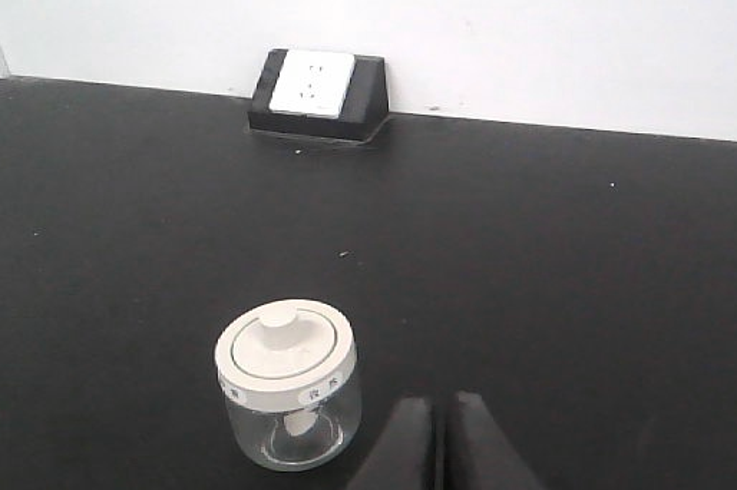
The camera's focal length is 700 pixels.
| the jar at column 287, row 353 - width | 75 mm |
